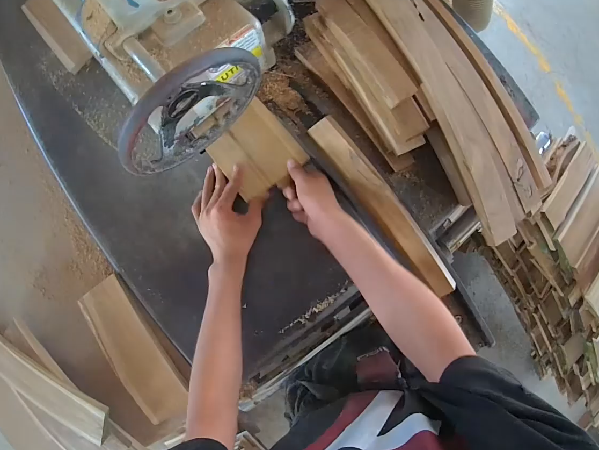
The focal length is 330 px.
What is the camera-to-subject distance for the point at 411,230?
0.498m

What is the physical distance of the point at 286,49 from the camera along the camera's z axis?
56.1cm

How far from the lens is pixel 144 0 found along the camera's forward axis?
305 mm

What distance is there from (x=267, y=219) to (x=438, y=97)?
352mm

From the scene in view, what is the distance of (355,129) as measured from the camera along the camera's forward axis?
555 millimetres

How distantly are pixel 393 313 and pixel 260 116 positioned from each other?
0.366 metres

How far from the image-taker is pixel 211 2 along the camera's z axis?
388 mm

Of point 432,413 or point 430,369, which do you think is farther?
point 430,369

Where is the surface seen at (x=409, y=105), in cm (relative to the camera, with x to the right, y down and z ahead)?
(16.8, -17.9, 45.7)

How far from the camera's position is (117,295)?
0.534 meters

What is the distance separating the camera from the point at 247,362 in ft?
1.821

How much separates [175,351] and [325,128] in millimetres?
477

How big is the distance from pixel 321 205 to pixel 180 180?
256 mm

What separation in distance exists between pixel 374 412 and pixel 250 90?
0.439 m

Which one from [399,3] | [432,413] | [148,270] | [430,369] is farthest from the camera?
[148,270]

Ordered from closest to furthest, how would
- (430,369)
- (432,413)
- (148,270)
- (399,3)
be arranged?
(432,413) < (430,369) < (399,3) < (148,270)

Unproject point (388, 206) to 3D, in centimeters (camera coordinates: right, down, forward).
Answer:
(13.9, -2.9, 50.1)

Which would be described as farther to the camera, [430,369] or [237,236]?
[237,236]

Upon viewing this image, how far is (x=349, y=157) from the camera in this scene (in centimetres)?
49.6

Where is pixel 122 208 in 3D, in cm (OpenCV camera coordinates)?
(-32.5, -3.5, 55.0)

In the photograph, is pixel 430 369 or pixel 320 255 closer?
pixel 430 369

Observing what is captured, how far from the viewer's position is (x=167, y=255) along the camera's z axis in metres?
0.555

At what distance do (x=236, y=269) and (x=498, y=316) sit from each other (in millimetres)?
1453
